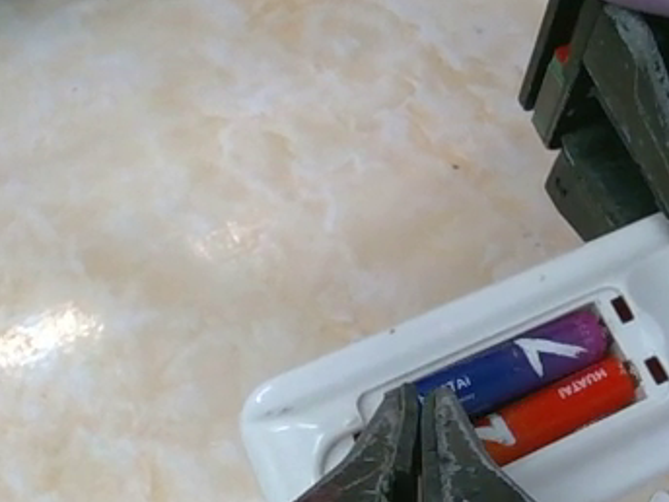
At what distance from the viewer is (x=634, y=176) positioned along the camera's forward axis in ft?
0.629

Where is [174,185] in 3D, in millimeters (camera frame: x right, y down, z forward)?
(-75, -31, 419)

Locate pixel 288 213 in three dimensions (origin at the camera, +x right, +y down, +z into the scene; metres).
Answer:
(-0.020, -0.018, 0.407)

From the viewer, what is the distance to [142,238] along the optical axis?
0.410m

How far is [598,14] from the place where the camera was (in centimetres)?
16.3

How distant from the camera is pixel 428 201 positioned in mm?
402

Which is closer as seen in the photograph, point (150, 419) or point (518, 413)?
point (518, 413)

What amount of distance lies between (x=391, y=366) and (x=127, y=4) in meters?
0.360

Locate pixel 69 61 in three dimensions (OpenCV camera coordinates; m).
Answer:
(-0.133, -0.096, 0.452)

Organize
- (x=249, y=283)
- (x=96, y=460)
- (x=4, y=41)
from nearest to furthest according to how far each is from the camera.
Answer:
(x=96, y=460)
(x=249, y=283)
(x=4, y=41)

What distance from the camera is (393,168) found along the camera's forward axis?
410mm

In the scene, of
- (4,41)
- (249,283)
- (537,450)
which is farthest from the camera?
(4,41)

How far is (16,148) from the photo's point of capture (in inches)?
17.13

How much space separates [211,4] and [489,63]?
5.87 inches

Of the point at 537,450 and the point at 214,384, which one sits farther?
the point at 214,384

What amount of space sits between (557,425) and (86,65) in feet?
1.196

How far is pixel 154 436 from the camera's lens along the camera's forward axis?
1.222 ft

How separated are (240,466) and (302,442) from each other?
221 millimetres

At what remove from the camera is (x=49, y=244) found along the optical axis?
1.357 feet

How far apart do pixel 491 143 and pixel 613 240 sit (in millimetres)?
251

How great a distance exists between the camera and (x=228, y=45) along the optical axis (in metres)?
0.447

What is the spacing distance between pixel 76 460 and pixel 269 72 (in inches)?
8.13
